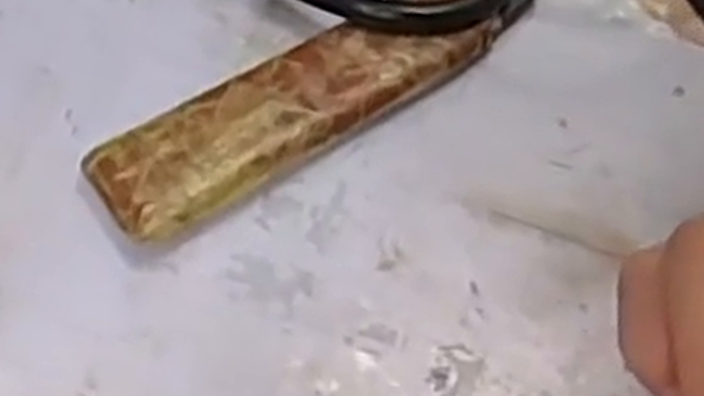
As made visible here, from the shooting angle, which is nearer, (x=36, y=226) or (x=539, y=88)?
(x=36, y=226)

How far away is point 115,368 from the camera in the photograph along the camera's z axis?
37.7 cm

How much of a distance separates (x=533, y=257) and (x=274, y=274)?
8.9cm

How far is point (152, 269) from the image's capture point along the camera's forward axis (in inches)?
15.50

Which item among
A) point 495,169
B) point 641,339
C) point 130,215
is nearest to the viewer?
point 641,339

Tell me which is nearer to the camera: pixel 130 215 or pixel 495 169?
pixel 130 215

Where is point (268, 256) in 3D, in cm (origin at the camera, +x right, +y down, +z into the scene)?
(-2.8, 1.9, 40.3)

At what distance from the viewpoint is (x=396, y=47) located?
42.8 cm

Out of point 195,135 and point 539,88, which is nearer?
point 195,135

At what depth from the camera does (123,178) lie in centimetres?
39.2

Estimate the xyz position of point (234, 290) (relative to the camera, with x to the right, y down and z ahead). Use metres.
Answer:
(-0.039, 0.030, 0.396)

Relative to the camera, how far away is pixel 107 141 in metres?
0.402

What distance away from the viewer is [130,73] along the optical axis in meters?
0.429

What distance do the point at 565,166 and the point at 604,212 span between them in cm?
2.2

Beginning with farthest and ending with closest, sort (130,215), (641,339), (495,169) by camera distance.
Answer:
(495,169), (130,215), (641,339)

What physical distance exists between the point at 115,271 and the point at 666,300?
0.187 m

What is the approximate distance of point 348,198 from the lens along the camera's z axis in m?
0.419

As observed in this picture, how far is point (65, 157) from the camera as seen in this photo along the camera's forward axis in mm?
408

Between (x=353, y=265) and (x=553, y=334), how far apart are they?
0.227 feet

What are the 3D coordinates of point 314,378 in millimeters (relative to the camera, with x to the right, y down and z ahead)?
(-12, 57, 385)

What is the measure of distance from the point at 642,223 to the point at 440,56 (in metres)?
0.092

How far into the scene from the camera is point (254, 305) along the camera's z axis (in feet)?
1.292

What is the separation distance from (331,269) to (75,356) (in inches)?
3.49
